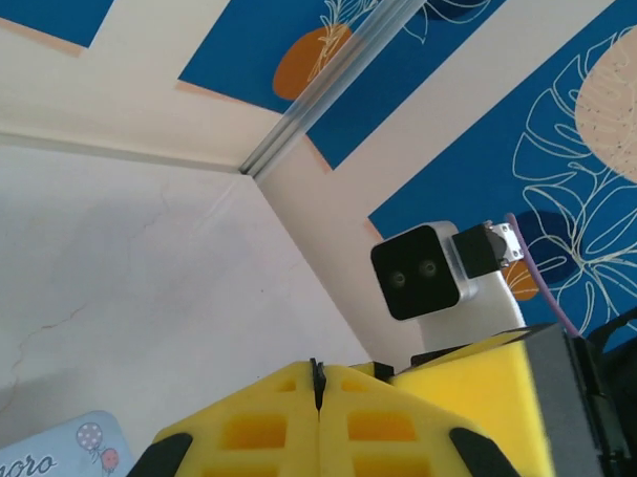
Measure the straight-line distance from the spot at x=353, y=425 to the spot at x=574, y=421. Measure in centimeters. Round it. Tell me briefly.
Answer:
The estimated distance from the spot at x=574, y=421 to the spot at x=353, y=425 is 9 centimetres.
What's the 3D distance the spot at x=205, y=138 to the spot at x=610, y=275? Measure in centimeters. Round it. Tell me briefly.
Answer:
The distance separating the spot at x=205, y=138 and the spot at x=610, y=275 is roughly 65 centimetres.
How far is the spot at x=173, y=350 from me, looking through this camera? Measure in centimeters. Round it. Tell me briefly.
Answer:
Seen from the camera, the spot at x=173, y=350 lies at a depth of 44 centimetres.
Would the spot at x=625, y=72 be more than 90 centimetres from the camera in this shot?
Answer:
no
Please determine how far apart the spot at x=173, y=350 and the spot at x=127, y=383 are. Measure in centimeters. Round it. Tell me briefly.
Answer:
The spot at x=173, y=350 and the spot at x=127, y=383 are 6 centimetres apart.
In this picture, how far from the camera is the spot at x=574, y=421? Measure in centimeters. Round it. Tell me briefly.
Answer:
The spot at x=574, y=421 sits 12 centimetres from the camera.
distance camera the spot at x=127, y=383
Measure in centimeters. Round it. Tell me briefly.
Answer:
From the lens, the spot at x=127, y=383 is about 38 centimetres away.
